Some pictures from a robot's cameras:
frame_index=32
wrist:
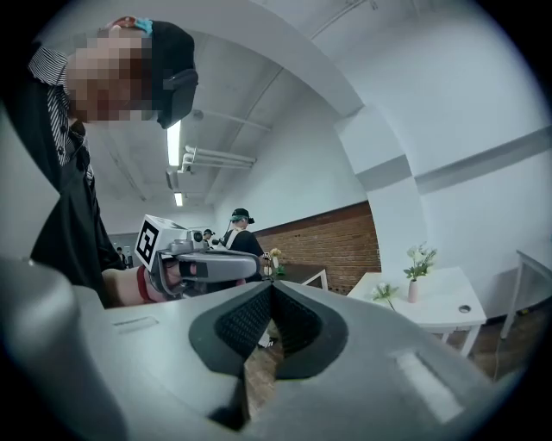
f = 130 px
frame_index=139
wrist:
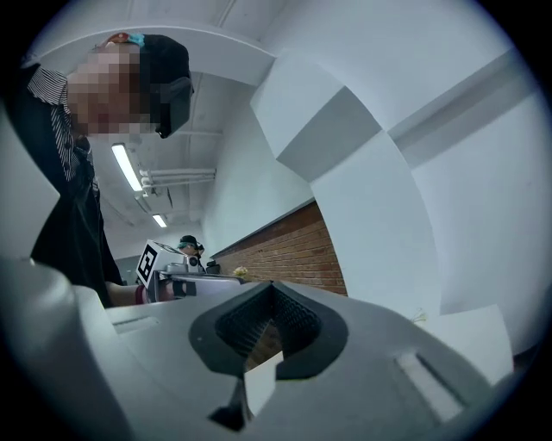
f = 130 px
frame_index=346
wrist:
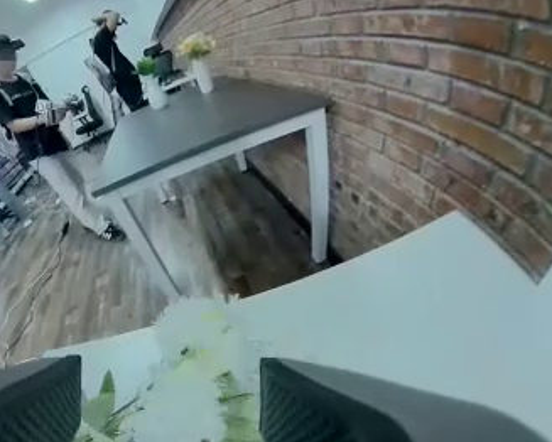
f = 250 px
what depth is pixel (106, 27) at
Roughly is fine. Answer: 6 feet.
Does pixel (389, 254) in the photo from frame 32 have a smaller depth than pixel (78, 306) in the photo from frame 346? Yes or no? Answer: Yes.
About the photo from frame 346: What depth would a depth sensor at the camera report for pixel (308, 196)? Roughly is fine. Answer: 4 feet.
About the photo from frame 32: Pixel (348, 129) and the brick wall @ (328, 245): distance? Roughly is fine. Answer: 4 feet.
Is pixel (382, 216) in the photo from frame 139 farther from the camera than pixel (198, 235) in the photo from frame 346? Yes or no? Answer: No.
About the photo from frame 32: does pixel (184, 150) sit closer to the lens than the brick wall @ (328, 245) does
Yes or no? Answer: No.
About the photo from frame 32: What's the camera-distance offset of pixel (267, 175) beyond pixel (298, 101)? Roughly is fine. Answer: 2 feet.
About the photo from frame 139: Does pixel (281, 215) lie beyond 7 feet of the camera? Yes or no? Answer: No.
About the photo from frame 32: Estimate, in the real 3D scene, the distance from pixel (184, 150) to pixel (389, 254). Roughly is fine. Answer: 10 feet.
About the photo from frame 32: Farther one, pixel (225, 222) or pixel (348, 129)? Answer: Pixel (225, 222).
